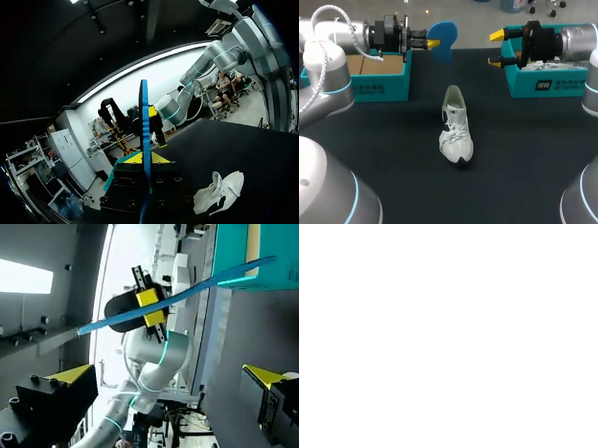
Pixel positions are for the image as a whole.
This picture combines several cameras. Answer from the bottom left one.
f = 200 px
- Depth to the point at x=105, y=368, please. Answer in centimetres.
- 231.8 centimetres or so.
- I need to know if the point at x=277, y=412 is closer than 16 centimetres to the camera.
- yes
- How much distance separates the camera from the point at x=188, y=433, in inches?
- The depth is 73.6 inches.
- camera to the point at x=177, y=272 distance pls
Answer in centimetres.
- Roughly 213.1 centimetres from the viewpoint.
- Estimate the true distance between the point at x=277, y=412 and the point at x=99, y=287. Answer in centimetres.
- Best guess: 502.6 centimetres.
